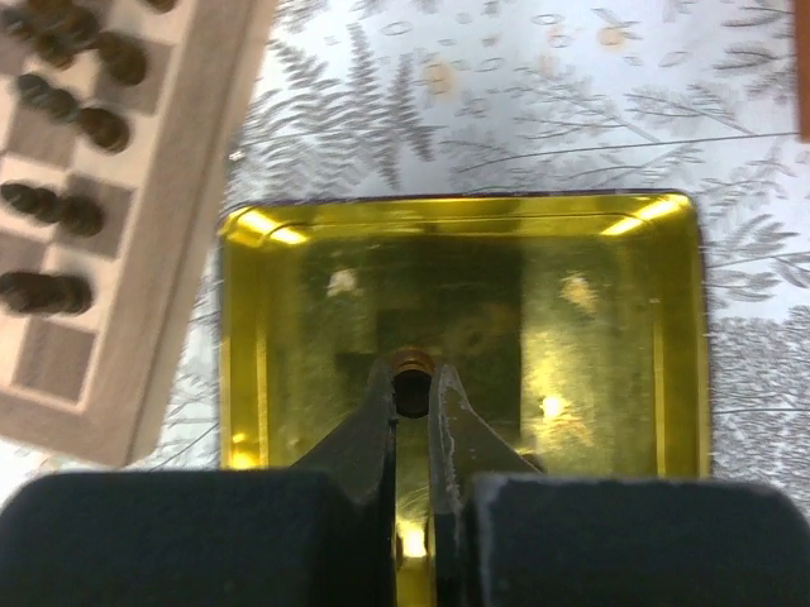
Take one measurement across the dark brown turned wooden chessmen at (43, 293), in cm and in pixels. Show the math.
Actual size ≈ 1.5 cm
Endpoints: (43, 273), (43, 314)
Size in the image = 314 - 273 = 41 px
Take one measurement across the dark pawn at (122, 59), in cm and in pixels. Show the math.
Actual size ≈ 2.3 cm
Endpoints: (99, 36), (142, 79)
Size in the image = sqrt((142 - 99)^2 + (79 - 36)^2) = 61 px
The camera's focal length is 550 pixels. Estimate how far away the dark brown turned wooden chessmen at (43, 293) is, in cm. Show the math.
Distance = focal length * actual size / size in the image = 550 * 1.5 / 41 = 20.1 cm
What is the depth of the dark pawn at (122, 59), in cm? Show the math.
Distance = focal length * actual size / size in the image = 550 * 2.3 / 61 = 20.7 cm
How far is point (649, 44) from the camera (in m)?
0.237
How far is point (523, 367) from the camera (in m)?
0.235
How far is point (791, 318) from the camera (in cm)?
23.3
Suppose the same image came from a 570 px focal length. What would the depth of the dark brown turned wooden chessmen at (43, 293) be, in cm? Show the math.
Distance = focal length * actual size / size in the image = 570 * 1.5 / 41 = 20.9 cm
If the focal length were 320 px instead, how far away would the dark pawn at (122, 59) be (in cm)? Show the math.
Distance = focal length * actual size / size in the image = 320 * 2.3 / 61 = 12.1 cm
